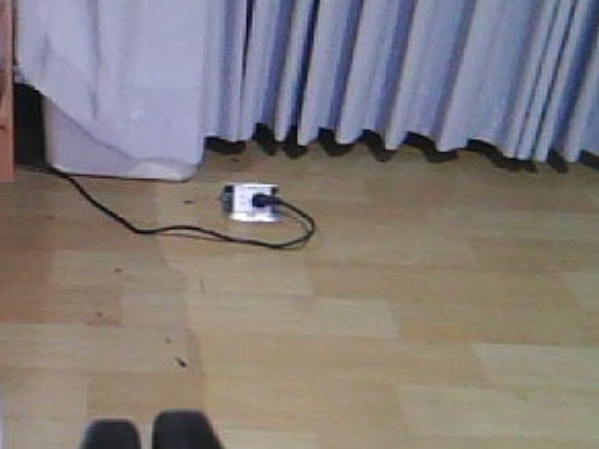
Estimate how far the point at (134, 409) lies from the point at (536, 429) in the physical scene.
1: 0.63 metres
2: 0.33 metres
1: 0.63 metres

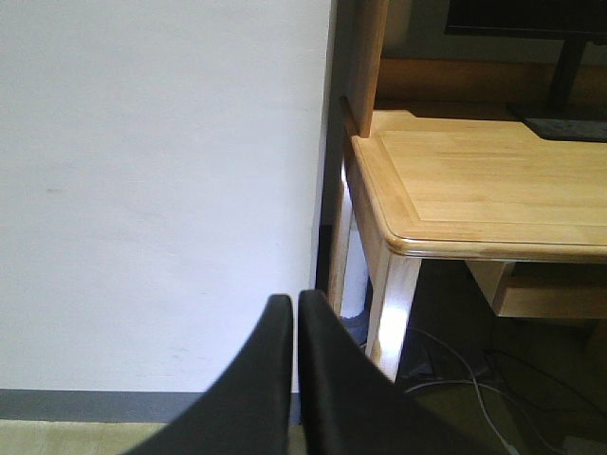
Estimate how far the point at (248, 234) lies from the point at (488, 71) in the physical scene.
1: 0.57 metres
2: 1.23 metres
1: 0.57 metres

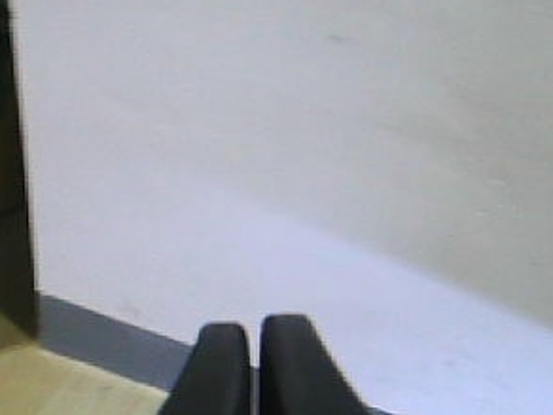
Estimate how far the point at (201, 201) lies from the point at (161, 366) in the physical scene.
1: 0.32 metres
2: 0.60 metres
1: 0.32 metres

